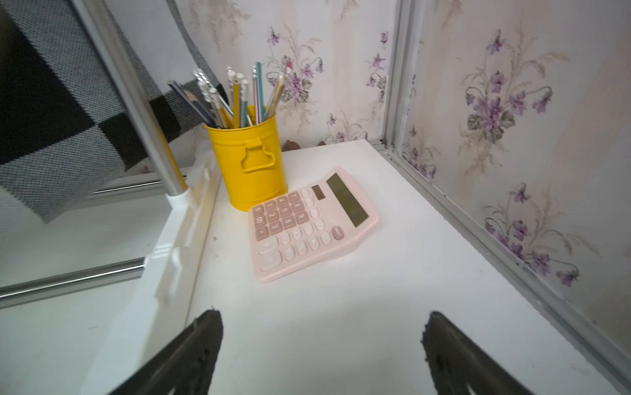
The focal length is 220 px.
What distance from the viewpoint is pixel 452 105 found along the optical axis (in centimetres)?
37.8

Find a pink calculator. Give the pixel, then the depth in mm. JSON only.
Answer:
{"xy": [307, 226], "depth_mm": 258}

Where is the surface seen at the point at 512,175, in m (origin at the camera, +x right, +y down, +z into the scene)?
(0.264, -0.026, 0.300)

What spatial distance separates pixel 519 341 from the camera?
0.176 metres

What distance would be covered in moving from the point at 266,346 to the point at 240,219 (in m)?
0.158

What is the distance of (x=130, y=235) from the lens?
0.934ft

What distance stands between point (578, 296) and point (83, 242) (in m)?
0.596

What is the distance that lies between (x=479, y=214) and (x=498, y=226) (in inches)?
1.28

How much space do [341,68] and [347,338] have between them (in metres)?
0.447

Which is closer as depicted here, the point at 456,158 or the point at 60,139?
the point at 60,139

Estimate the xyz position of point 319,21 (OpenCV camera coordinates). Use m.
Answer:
(0.004, -0.300, 0.407)

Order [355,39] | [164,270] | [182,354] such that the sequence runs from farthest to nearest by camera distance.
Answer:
[355,39] > [164,270] > [182,354]

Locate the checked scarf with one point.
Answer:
(51, 119)

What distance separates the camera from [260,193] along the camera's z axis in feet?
1.023

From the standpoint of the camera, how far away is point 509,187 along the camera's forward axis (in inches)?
12.06

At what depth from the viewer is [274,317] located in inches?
7.84

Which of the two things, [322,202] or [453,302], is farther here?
[322,202]

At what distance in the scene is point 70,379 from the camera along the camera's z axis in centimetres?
17.0

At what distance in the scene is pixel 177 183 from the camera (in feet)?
0.808
